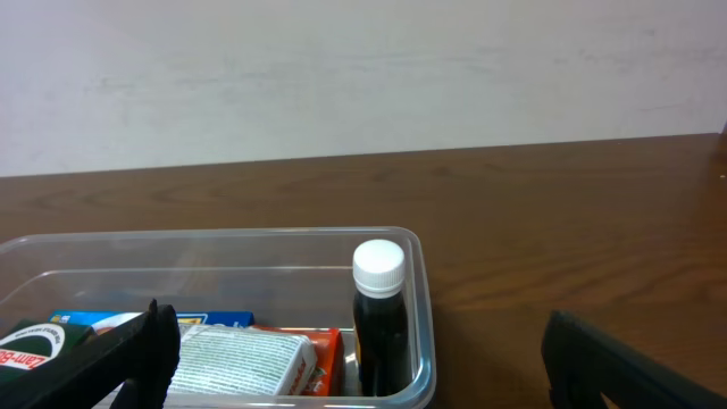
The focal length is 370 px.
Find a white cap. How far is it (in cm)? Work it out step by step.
Pixel: (379, 253)
Edges: (378, 240), (378, 298)
Apparent size = 298 - 240 = 58 px
Actual size ≈ 3.1 cm
Distance from the camera = focal length · actual size / apparent size = 370 · 3.1 / 58 = 19.8 cm
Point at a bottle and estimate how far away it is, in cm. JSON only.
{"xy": [379, 308], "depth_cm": 19.8}
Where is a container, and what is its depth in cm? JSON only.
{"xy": [274, 273], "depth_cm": 28.0}
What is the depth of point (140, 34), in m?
0.53
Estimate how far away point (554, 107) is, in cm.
56.3
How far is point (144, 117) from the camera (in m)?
0.59
